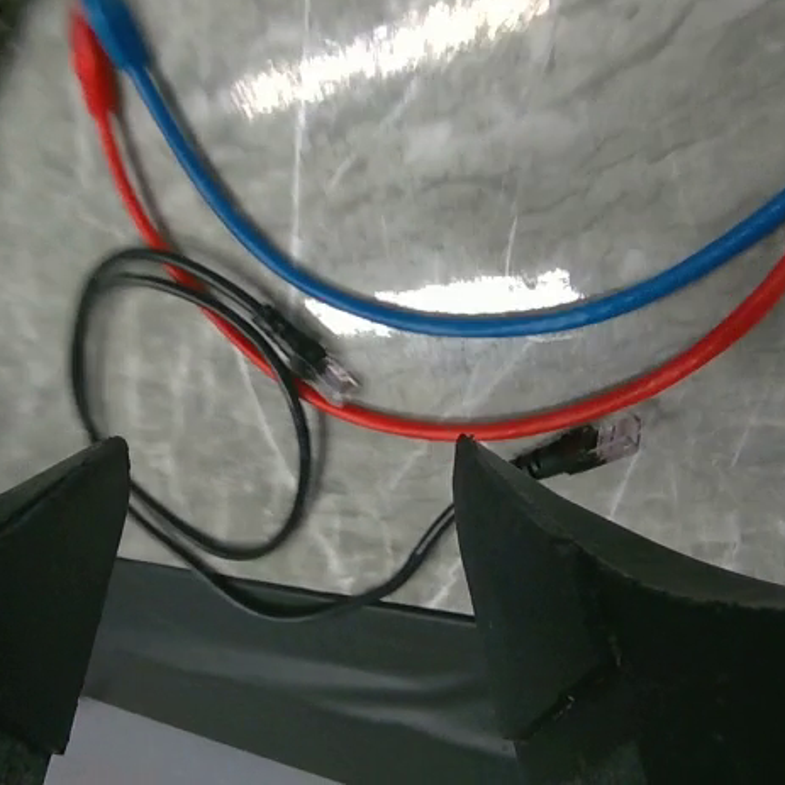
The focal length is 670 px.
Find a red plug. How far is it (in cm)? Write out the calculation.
Location: (92, 68)
Edge pixels: (73, 9), (108, 114)
Size in pixels = √((108 − 73)² + (114 − 9)²) = 111 px
Physical size ≈ 3.8 cm
Depth = focal length × physical size / size in pixels = 670 × 3.8 / 111 = 22.9 cm
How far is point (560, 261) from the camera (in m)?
0.19
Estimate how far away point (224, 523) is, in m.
0.32
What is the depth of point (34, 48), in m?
0.27
